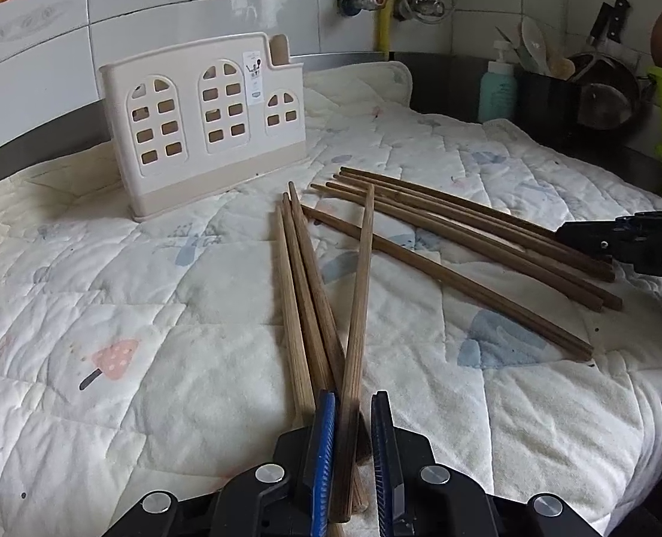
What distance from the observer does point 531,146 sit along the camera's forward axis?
42.0 cm

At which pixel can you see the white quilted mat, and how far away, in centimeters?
(51, 341), 17.0 centimeters

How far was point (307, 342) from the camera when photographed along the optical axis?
0.16 metres

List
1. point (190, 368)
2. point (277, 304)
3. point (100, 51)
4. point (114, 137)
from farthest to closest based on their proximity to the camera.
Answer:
point (100, 51) > point (114, 137) > point (277, 304) > point (190, 368)

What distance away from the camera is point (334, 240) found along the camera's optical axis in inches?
9.25

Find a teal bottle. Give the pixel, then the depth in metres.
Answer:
(498, 90), 0.527 metres

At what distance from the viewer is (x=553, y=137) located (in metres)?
0.50

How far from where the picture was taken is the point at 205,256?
23.0cm

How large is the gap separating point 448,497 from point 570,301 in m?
0.16

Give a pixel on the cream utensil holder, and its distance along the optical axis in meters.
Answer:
[207, 121], 0.292 meters

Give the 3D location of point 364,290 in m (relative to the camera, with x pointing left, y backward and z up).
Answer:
(-0.016, -0.177, -0.010)

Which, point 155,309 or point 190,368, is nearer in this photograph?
point 190,368

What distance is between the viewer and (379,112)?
57.3 cm

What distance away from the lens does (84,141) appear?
35.3cm

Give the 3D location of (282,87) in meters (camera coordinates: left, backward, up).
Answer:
(0.048, -0.327, 0.177)

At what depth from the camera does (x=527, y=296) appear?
177 millimetres

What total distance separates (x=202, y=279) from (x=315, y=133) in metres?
0.34

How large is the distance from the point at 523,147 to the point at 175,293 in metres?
0.43

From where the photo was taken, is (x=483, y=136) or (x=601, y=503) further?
(x=483, y=136)

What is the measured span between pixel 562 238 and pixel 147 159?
32.3cm
